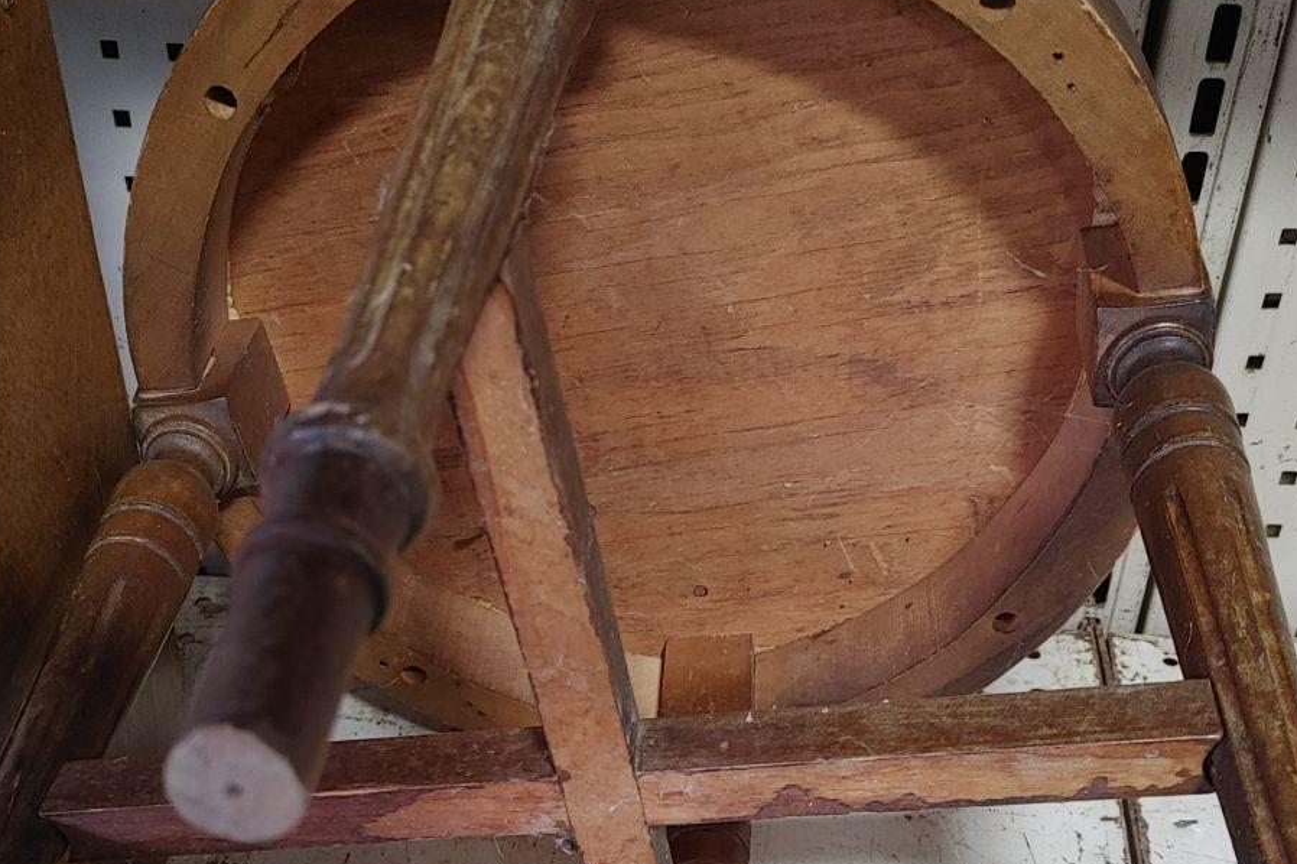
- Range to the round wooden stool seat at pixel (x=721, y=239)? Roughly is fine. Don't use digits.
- Eight hundred ninety-two millimetres.
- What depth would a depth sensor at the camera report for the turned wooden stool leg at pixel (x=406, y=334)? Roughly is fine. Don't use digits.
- Five hundred eighty-seven millimetres.
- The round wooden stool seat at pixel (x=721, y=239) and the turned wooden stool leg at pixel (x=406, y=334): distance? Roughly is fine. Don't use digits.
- Three hundred twenty-eight millimetres.
